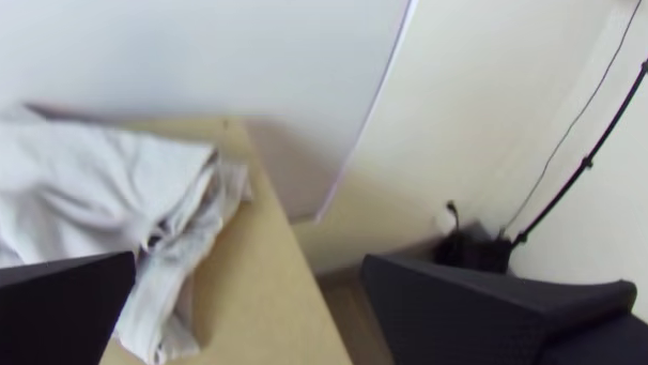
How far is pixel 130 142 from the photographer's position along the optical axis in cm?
29.9

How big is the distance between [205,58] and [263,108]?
0.434 feet

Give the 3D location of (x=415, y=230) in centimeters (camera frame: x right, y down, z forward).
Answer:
(31.8, 16.4, 123.4)

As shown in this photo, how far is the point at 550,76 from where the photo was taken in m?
0.901

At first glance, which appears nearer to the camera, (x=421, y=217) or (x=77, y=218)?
(x=77, y=218)

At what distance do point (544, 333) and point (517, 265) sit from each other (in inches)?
56.08

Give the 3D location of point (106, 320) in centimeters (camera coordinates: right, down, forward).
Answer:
(-5.4, 3.7, 7.7)

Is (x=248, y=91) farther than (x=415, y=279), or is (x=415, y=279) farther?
(x=248, y=91)

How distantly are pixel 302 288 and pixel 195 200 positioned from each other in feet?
0.385

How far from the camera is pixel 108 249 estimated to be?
0.242 meters

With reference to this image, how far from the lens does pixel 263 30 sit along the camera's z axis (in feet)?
1.418

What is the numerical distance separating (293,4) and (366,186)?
0.507m

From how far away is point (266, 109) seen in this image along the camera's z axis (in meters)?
0.538

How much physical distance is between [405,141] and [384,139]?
0.228ft

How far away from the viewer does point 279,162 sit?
65.0cm

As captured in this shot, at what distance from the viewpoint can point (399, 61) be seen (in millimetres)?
592

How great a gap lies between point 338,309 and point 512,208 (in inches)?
29.93

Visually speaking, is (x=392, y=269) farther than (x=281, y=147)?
No

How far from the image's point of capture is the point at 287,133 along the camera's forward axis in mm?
600

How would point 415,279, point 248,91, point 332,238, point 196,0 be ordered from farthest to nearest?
point 332,238 → point 248,91 → point 196,0 → point 415,279

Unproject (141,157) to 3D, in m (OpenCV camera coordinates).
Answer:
(-0.158, -0.021, 0.293)

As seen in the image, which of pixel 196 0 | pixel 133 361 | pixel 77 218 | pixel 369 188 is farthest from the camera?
pixel 369 188

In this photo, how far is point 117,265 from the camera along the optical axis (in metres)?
0.085
